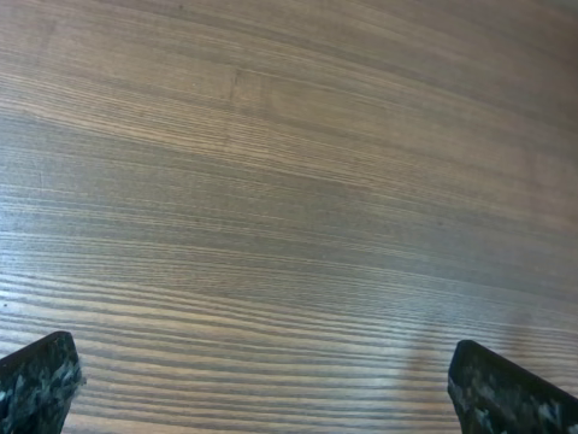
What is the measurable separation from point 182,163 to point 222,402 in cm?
19.2

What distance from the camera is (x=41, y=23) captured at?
0.323 metres

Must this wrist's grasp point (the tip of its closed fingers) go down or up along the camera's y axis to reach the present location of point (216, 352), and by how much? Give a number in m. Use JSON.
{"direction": "down", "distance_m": 0.068}

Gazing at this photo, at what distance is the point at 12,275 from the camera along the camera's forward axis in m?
0.259

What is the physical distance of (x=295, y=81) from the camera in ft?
1.317

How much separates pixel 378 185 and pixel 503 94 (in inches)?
10.06

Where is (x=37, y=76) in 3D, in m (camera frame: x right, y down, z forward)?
(-0.206, -0.115, 0.308)

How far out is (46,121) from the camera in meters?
0.299

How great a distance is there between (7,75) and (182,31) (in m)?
0.157

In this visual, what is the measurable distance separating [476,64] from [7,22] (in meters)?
0.519

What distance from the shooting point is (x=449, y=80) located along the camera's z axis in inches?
19.17

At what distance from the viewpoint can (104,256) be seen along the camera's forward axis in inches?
11.19

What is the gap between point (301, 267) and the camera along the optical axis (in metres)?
0.338

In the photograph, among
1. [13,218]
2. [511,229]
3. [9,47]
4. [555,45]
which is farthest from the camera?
[555,45]

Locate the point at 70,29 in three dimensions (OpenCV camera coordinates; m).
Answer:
(-0.192, -0.165, 0.331)

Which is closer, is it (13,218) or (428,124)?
(13,218)

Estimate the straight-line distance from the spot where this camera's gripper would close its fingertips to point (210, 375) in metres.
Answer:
0.214

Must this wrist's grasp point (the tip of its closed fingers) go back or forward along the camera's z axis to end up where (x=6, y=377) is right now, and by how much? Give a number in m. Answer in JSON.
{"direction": "back", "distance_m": 0.027}

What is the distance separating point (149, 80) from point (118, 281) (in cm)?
18.1

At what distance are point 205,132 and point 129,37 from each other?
11.3cm

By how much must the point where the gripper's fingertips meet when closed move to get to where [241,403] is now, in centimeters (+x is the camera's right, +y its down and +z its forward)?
(-3.0, 10.4, 19.1)

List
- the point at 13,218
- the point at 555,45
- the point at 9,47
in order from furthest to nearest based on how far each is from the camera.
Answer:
the point at 555,45 → the point at 9,47 → the point at 13,218

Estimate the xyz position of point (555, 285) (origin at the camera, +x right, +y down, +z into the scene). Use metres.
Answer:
(0.291, 0.074, 0.438)

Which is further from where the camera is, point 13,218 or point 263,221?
point 263,221

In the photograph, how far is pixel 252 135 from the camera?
0.362 m

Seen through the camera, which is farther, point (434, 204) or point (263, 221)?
point (434, 204)

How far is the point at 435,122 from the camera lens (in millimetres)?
453
